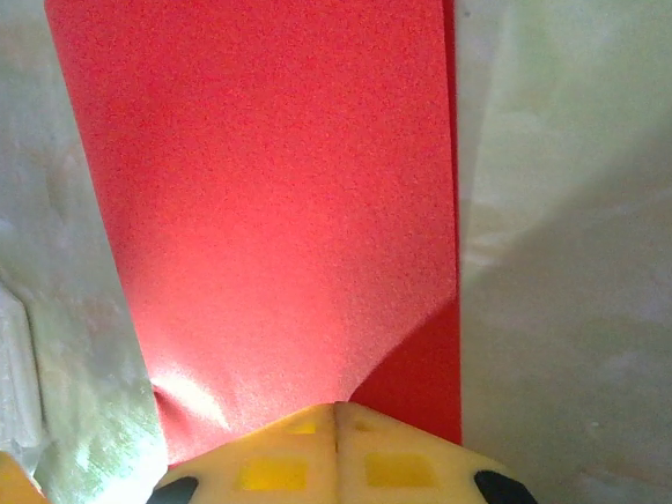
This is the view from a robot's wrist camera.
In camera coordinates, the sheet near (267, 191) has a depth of 8.8 cm.
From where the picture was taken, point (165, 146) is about 10.3 cm away.
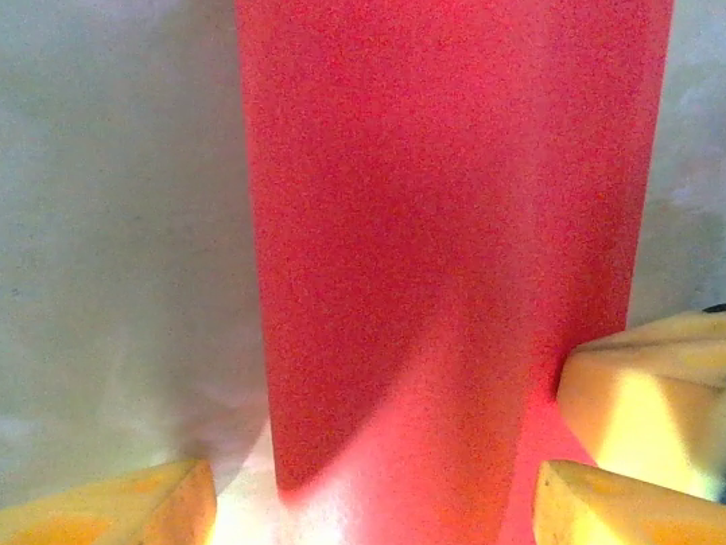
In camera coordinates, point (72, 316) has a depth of 7.7 cm.
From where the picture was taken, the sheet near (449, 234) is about 9.7 cm away.
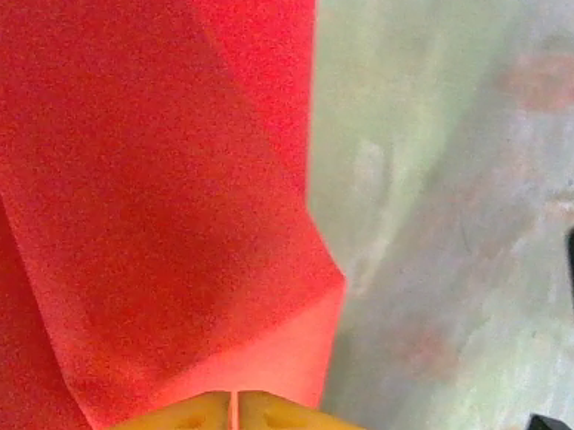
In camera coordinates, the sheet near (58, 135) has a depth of 6.9 cm.
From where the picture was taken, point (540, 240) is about 26.3 cm away.
